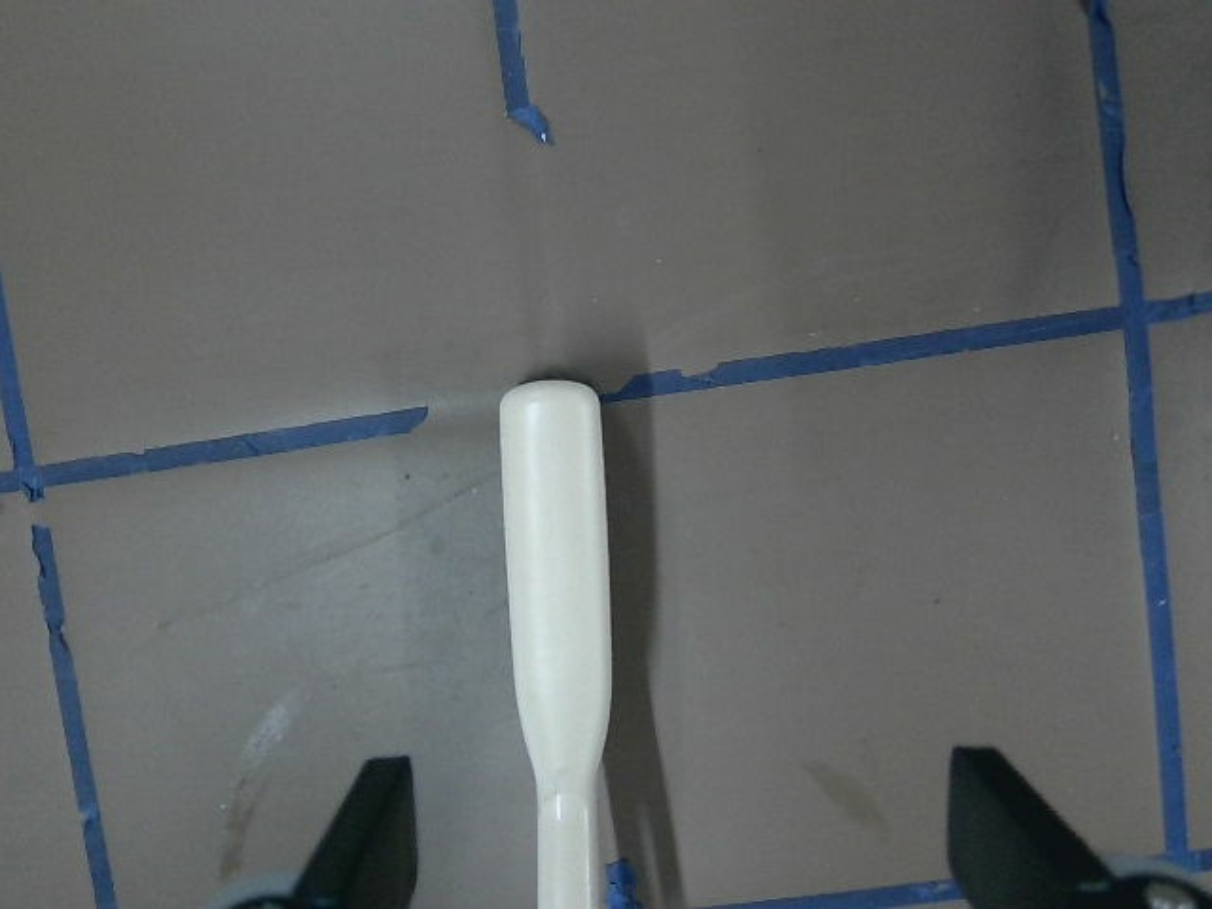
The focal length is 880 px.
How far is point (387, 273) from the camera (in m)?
0.382
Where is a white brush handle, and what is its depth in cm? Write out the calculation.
Location: (553, 481)
Edges: (514, 647), (609, 642)
Size in pixels = √((609 − 514)² + (647 − 642)²) = 95 px
Real size ≈ 3.7 cm
Distance = focal length × real size / size in pixels = 880 × 3.7 / 95 = 34.3 cm
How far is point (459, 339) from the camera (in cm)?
38.3
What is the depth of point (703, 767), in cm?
39.1
